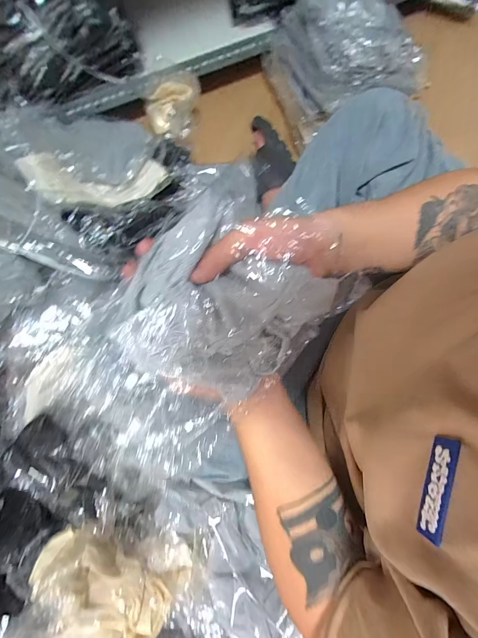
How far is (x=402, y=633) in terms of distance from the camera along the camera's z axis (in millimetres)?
179

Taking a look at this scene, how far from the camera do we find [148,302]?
24.7 cm

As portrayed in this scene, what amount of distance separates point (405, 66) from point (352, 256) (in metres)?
0.51

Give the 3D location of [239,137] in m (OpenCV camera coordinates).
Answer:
(0.003, -0.452, 0.774)

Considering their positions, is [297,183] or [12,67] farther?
[12,67]

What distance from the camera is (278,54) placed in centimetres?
66.4

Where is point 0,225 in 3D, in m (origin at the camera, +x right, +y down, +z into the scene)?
(-0.351, -0.137, 0.470)

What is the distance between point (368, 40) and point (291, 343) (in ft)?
1.90

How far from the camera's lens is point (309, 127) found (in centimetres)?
63.4

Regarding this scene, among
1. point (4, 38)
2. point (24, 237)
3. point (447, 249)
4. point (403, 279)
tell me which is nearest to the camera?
point (447, 249)

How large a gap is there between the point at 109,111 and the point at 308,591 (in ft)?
2.91

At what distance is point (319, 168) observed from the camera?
45.5 centimetres

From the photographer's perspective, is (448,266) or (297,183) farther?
(297,183)

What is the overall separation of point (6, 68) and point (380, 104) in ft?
2.18

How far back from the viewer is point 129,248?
0.46m

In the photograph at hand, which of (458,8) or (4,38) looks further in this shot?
(458,8)

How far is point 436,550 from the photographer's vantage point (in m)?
0.16

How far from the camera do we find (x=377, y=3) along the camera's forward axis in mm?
604

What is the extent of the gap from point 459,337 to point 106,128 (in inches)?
28.99

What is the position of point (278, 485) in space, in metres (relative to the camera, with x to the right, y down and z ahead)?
(0.037, 0.155, 0.275)

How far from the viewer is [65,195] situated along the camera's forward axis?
524 millimetres

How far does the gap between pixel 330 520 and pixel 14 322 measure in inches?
18.25

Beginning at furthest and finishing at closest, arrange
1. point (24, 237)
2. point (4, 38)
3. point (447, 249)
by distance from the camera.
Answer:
point (4, 38) > point (24, 237) > point (447, 249)
